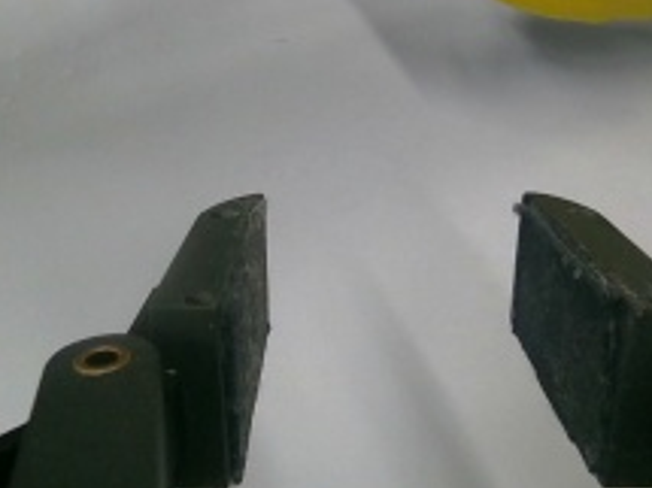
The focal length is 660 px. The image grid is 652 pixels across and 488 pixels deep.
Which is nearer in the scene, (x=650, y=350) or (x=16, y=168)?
(x=650, y=350)

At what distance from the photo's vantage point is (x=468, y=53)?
0.710 ft

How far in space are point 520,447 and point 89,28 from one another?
0.224 meters

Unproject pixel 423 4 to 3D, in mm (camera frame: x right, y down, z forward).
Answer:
(35, -87, 234)

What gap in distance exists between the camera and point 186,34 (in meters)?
0.251

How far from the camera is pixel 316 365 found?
16.8cm

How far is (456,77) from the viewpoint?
212 millimetres

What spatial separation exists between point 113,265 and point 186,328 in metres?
0.133

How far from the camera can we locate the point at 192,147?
0.717 ft

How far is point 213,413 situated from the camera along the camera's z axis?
77 mm

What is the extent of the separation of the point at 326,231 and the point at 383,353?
0.135 feet

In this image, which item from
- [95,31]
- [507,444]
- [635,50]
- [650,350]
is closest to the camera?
[650,350]

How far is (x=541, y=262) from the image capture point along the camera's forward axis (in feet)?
0.300

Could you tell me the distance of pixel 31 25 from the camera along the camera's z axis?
272 mm

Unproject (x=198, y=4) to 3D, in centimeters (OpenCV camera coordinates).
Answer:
(-5.1, -9.6, 25.9)

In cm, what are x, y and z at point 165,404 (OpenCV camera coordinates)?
(-1.6, 1.6, 6.7)

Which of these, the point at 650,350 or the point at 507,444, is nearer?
the point at 650,350

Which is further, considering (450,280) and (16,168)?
(16,168)

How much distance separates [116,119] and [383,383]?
13.8cm

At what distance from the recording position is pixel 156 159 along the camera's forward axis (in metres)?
0.218

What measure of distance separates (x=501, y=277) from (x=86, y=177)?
139mm

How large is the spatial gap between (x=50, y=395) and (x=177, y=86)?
186mm

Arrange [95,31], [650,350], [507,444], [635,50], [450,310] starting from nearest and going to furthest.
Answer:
[650,350], [507,444], [450,310], [635,50], [95,31]
